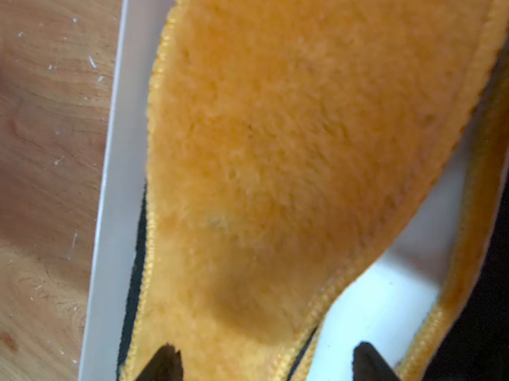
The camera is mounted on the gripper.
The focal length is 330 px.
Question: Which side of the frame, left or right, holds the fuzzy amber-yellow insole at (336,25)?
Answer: Right.

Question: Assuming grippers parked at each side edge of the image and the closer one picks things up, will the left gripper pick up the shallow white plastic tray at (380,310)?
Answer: No.

